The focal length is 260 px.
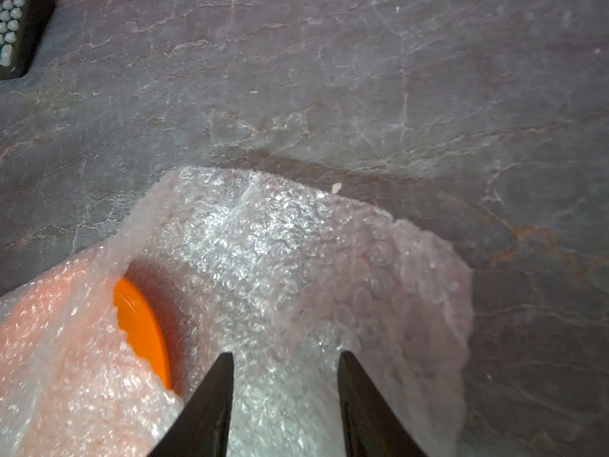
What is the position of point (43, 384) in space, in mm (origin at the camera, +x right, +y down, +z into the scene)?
(-158, 88, 142)

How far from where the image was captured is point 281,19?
7.97 inches

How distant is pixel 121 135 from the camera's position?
0.684ft

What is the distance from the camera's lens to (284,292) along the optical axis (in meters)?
0.151

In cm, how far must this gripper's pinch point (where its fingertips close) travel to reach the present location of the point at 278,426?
6.2

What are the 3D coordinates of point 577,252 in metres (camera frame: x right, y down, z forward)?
(0.125, 0.010, 0.130)

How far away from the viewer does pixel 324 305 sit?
0.145 metres

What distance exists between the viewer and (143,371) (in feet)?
0.445

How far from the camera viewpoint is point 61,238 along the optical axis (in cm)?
19.5

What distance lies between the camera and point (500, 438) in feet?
0.391

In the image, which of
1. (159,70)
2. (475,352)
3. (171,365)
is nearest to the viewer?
(475,352)

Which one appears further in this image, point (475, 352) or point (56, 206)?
point (56, 206)

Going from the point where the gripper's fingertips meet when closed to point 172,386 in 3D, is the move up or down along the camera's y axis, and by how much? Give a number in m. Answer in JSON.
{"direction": "down", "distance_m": 0.040}

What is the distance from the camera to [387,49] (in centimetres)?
17.6

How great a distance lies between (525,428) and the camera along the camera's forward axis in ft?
0.388

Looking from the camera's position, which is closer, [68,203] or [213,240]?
[213,240]

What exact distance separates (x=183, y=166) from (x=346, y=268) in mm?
139

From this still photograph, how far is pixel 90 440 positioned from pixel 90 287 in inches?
3.05

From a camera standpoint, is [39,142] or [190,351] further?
[39,142]

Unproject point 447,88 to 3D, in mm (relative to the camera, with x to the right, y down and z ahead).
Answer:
(85, -78, 161)

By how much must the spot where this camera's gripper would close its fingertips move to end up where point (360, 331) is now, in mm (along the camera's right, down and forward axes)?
(37, 2, 43)

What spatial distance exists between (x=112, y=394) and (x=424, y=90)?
246mm

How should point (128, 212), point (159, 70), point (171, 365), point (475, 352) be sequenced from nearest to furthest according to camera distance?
point (475, 352) → point (171, 365) → point (128, 212) → point (159, 70)

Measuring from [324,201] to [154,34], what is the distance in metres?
0.237

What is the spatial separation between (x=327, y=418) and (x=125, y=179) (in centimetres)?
21.1

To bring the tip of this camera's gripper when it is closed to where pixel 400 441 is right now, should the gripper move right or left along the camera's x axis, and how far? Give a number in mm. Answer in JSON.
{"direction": "right", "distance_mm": 30}

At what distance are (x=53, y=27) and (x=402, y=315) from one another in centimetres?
46.5
